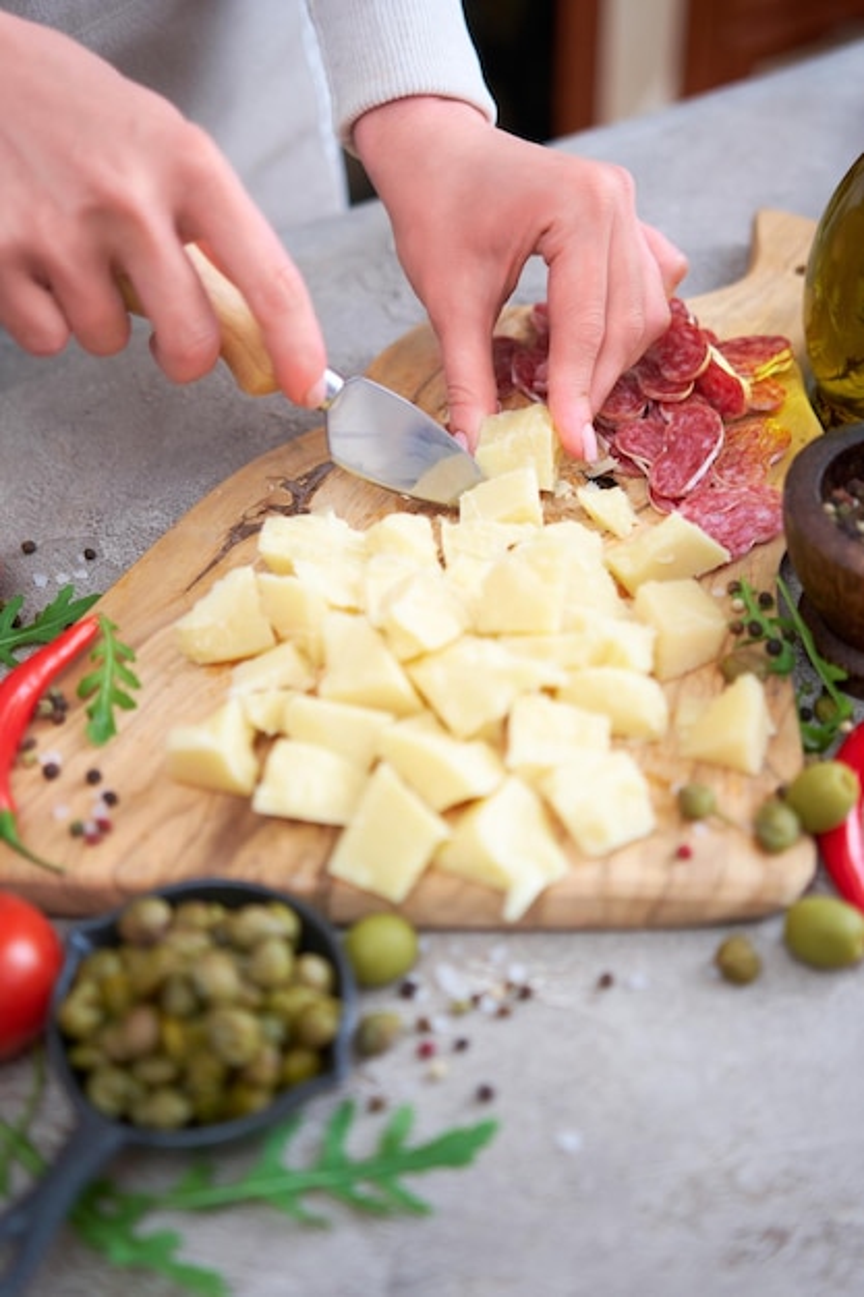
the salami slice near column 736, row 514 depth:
76.9 cm
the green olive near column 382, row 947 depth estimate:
63.0 cm
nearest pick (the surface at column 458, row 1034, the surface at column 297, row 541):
the surface at column 458, row 1034
